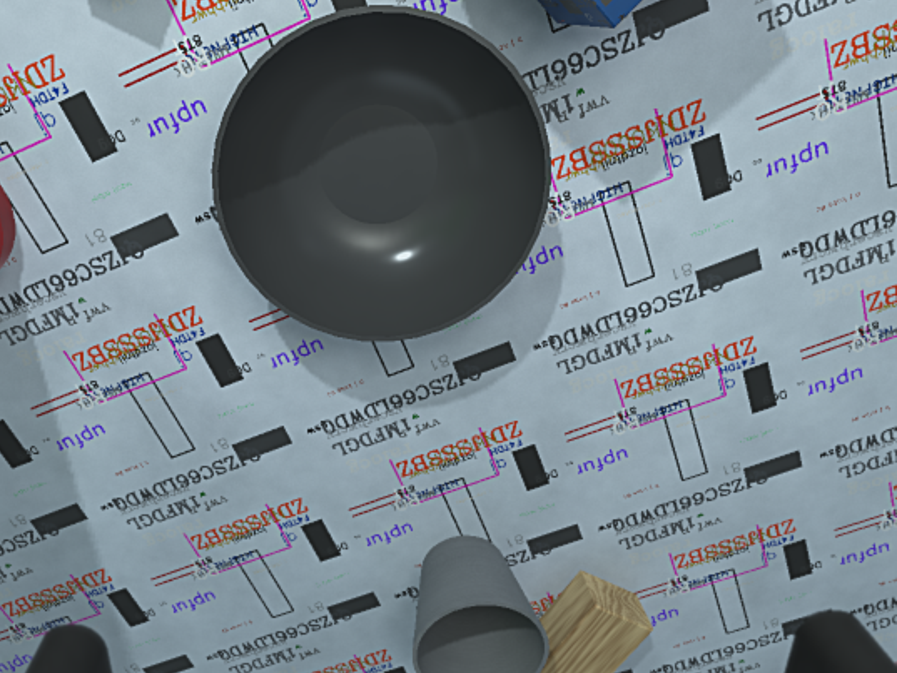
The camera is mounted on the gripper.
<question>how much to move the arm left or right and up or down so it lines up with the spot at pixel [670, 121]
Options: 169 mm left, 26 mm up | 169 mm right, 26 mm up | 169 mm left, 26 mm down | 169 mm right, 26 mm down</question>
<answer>169 mm right, 26 mm up</answer>
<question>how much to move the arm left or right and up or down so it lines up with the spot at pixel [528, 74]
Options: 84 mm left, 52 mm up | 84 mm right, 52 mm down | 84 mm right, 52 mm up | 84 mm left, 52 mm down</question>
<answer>84 mm right, 52 mm up</answer>
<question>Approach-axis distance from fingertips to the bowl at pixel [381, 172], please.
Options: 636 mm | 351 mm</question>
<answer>351 mm</answer>
